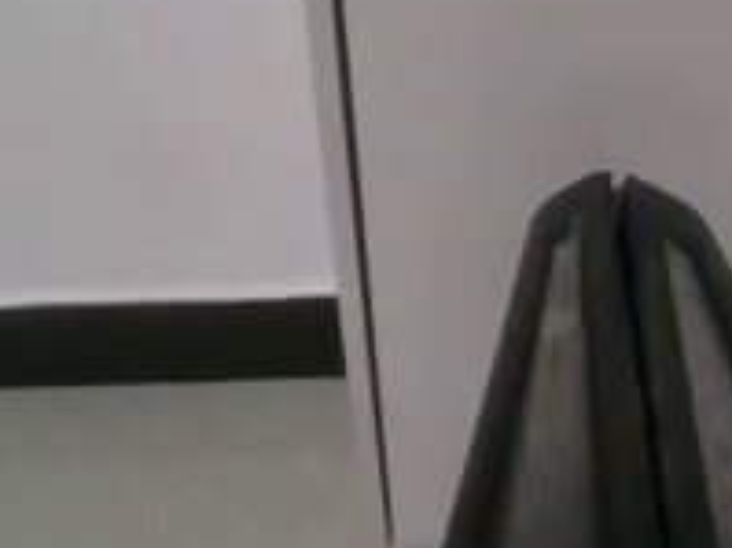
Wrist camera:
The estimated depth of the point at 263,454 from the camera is 771 mm.
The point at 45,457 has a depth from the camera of 785 mm.
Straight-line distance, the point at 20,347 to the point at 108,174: 142 mm.
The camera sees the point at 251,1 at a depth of 658 mm.
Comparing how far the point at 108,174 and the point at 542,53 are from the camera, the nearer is the point at 542,53.
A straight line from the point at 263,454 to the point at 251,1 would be 281 mm long.
